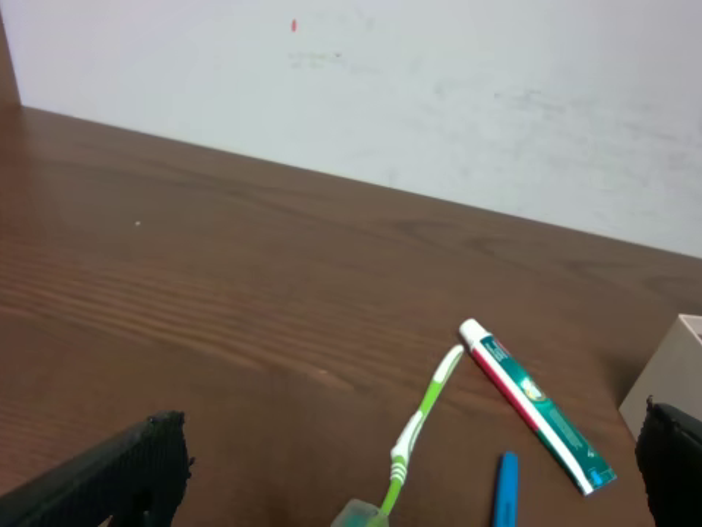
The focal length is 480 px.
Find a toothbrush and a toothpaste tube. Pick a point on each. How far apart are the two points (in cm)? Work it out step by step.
Toothbrush: at (402, 448), depth ≈ 27.9 cm
Toothpaste tube: at (584, 463), depth ≈ 29.2 cm
Offset across the image ≈ 11.3 cm
Depth offset = 29.2 − 27.9 = 1.3 cm
Total distance = √(offset across the image² + depth offset²) = √(11.3² + 1.3²) = 11.4 cm
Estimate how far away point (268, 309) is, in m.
0.373
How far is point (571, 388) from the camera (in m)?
0.362
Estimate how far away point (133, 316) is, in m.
0.339
